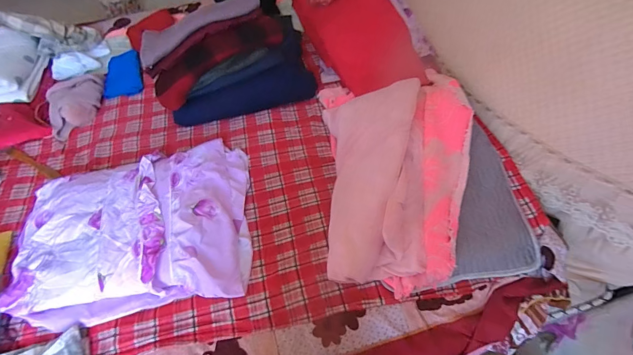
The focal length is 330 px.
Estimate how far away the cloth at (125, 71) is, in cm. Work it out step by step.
Edge pixels: (130, 49), (129, 95)
True size ≈ 21.7 cm
Size in pixels = √((130 - 129)² + (95 - 49)²) = 46 px
Distance = focal length · true size / size in pixels = 330 · 21.7 / 46 = 155.7 cm
